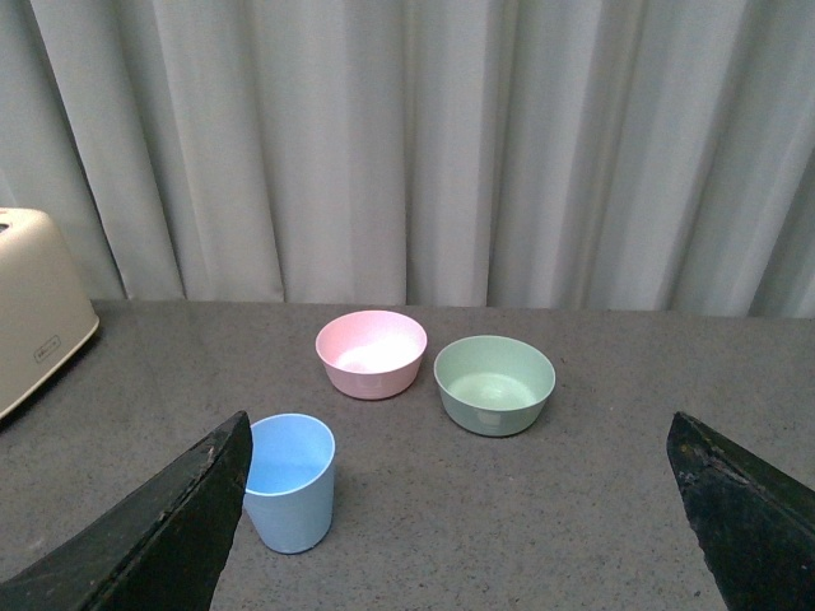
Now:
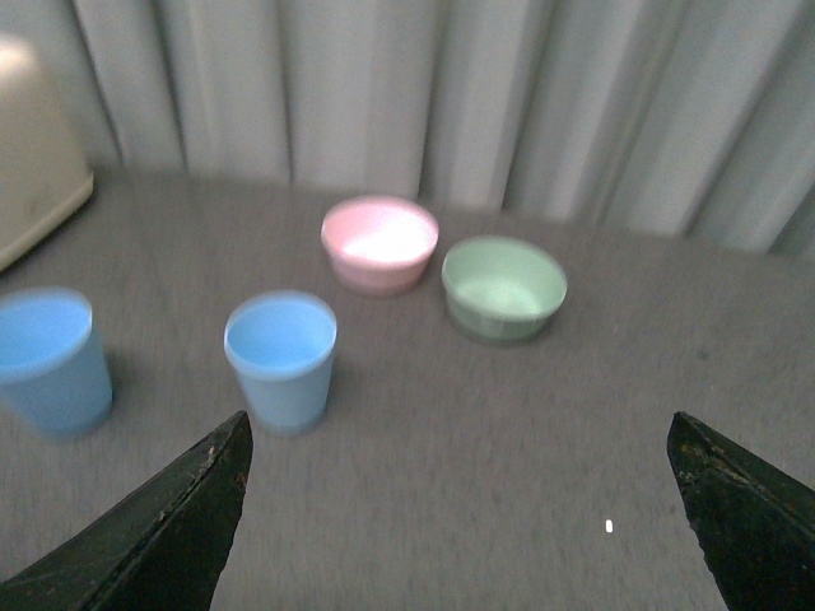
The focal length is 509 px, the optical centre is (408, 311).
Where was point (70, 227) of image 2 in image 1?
[76, 369]
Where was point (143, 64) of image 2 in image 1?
[143, 213]
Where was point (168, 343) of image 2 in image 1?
hidden
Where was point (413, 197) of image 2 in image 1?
[401, 304]
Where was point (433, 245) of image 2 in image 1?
[423, 347]
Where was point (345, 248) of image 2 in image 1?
[340, 361]
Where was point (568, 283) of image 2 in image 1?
[557, 369]
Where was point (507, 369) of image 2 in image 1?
[509, 463]
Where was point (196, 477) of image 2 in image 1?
on the gripper
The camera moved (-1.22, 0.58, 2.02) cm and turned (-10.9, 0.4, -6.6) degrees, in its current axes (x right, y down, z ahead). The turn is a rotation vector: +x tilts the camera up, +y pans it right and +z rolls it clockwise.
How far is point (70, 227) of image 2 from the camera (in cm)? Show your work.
In image 1: (76, 369)
Lens distortion: small
With the camera's turn undone = (76, 369) rotated by (10.9, -0.4, 6.6) degrees = (71, 233)
Shift in y = 233 - 227 = 6 px, too small to triangulate
Depth ~ 56.4 cm
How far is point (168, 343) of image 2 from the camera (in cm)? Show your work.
In image 1: hidden, so can't triangulate
Depth ~ 44.8 cm
